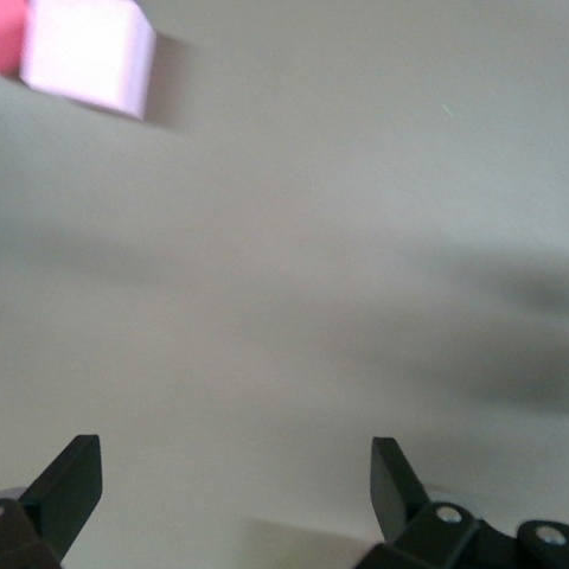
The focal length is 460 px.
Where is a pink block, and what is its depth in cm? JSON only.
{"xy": [88, 48], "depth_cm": 28.3}
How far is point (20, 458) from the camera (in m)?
0.416
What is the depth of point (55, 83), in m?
0.287
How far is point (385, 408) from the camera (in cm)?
41.6
